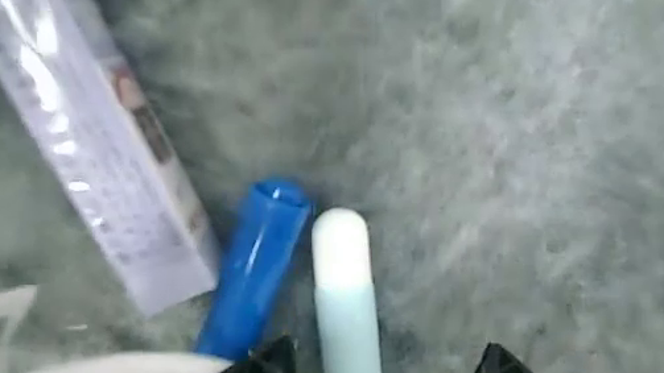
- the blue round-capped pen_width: 1.2 centimeters
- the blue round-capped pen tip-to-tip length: 3.7 centimeters
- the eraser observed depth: 10.0 centimeters
